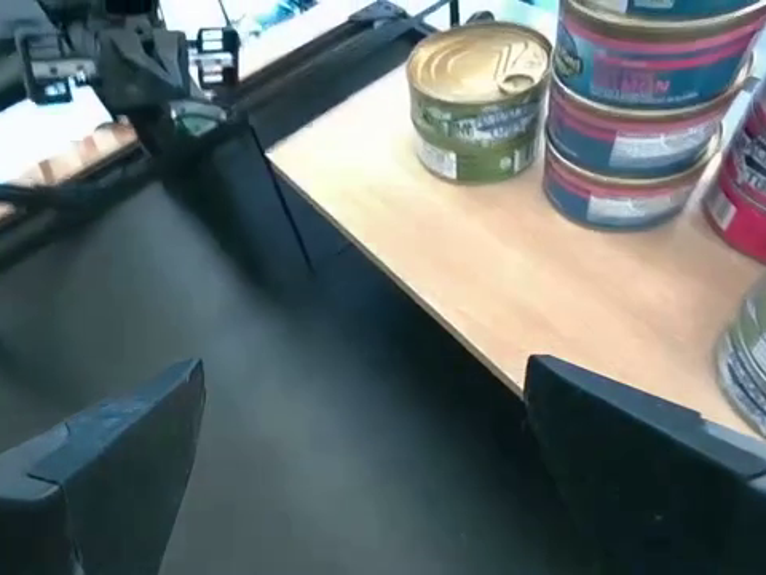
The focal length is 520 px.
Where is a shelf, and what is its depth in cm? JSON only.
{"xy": [473, 272], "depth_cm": 30.6}
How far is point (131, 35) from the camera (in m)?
0.416
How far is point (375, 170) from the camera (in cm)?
37.6
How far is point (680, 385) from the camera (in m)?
0.240
